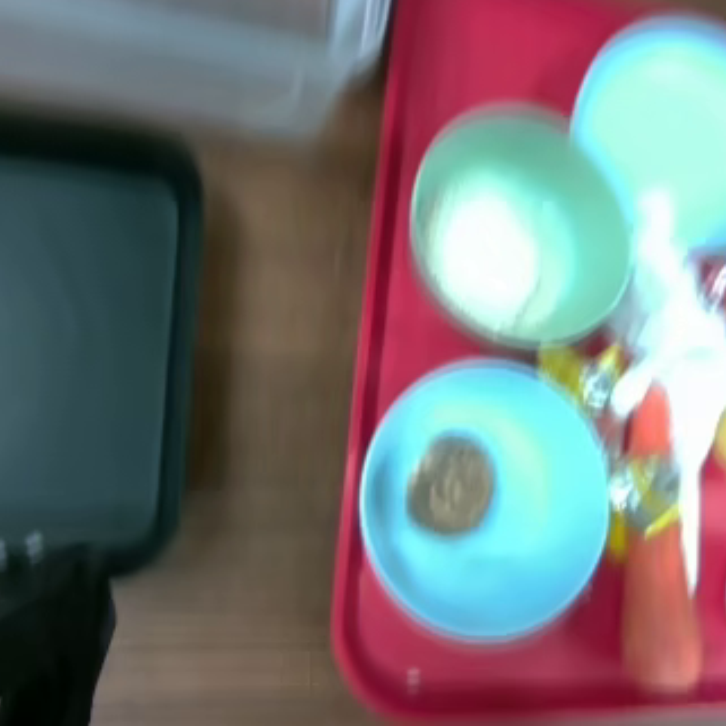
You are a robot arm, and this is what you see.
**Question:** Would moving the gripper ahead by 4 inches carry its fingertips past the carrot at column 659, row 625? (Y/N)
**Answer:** N.

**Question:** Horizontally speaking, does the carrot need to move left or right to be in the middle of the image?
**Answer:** Left.

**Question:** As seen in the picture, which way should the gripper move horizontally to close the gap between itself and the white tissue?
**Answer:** Right.

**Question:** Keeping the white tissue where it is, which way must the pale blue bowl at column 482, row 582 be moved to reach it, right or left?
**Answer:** Right.

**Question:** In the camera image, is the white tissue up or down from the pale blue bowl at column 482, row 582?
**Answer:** Up.

